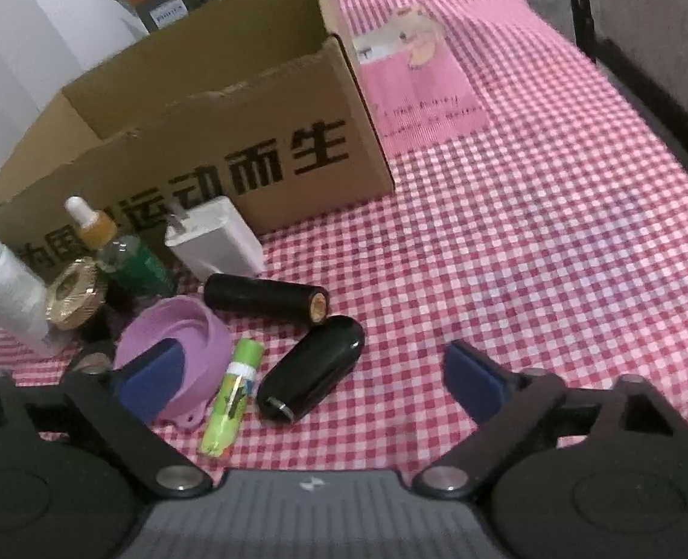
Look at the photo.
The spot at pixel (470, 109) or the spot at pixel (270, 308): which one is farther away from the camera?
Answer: The spot at pixel (470, 109)
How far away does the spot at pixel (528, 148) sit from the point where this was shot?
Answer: Approx. 26.4 centimeters
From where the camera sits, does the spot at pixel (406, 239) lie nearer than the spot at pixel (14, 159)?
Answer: Yes
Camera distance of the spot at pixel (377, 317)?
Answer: Approx. 23.3 centimeters
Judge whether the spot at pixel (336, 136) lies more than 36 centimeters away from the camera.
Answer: No
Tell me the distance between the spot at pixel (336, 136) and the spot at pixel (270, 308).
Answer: Approx. 10.1 centimeters
